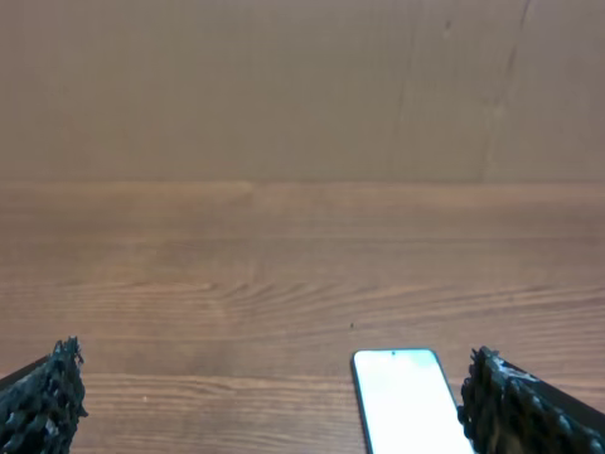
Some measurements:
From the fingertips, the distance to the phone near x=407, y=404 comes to 0.27m.
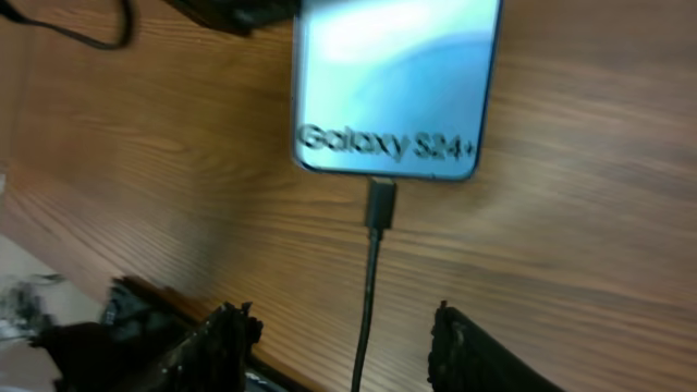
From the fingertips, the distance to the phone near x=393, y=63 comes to 0.09m.
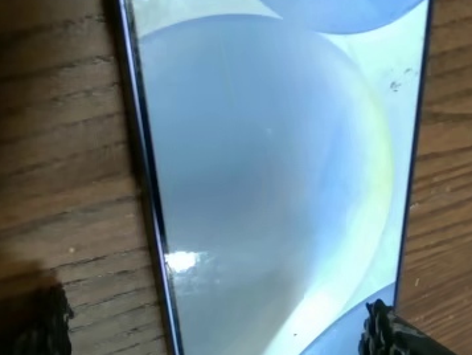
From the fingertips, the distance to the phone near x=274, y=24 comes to 0.07m.
